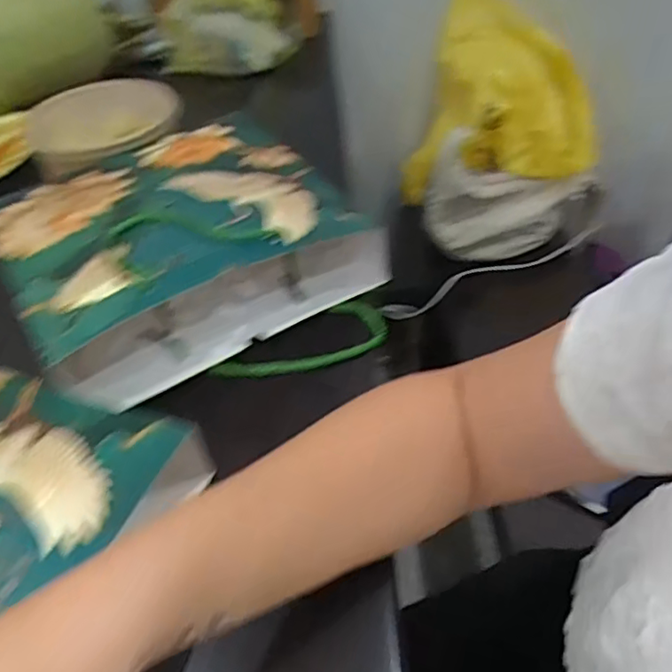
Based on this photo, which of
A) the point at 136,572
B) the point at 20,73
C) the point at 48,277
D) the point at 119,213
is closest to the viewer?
the point at 136,572

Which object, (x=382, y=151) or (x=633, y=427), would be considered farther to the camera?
(x=382, y=151)

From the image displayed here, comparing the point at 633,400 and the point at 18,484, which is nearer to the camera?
the point at 633,400

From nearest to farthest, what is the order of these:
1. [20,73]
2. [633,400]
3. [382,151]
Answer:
[633,400], [20,73], [382,151]

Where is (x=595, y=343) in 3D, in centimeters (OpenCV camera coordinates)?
(11.3, 0.3, 25.5)

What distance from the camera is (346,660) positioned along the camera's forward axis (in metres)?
0.32

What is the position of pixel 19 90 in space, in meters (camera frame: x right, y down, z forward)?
(-0.390, -0.303, 0.722)

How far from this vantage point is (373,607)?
32.3 cm

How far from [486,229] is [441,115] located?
0.23 metres

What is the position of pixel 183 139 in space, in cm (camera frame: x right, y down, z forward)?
(-14.0, -17.9, 53.4)

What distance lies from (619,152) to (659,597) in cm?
84.1

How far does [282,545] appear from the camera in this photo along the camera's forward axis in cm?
24.3

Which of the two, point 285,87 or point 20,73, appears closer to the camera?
point 20,73

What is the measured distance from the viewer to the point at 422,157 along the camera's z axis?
95.3 centimetres

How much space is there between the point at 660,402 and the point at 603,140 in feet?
2.51

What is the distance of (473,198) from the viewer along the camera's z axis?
0.92 meters

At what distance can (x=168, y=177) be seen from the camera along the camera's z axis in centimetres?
48.3

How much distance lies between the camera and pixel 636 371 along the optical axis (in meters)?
0.23

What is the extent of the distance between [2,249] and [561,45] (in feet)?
2.72

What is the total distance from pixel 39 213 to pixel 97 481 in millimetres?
273

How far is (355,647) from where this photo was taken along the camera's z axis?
317 millimetres

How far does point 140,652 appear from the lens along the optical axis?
0.19 m

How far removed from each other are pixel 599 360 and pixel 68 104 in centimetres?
54.5
